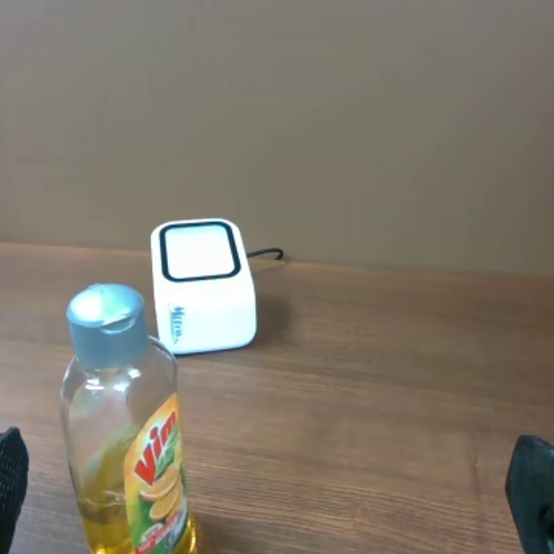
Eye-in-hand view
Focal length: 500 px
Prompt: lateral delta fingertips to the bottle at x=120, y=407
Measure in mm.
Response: About 62 mm to the left, I think.

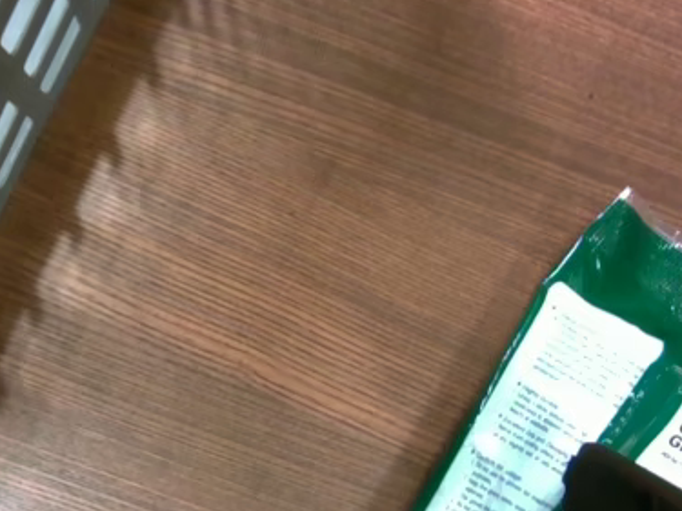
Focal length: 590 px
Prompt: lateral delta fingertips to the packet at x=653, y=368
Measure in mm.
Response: About 165 mm to the right, I think.

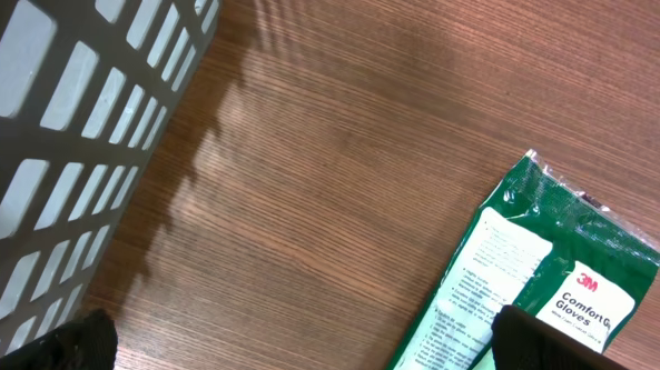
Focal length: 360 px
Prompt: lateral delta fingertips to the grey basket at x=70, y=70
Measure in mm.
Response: About 67 mm to the left, I think.

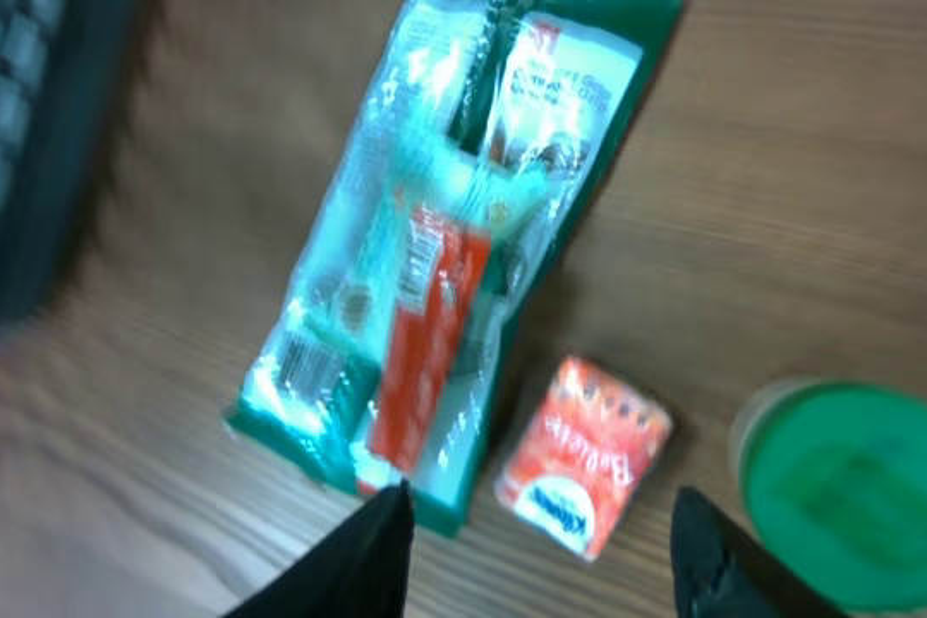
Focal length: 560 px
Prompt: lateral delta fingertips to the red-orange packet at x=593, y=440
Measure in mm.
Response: About 22 mm to the right, I think.

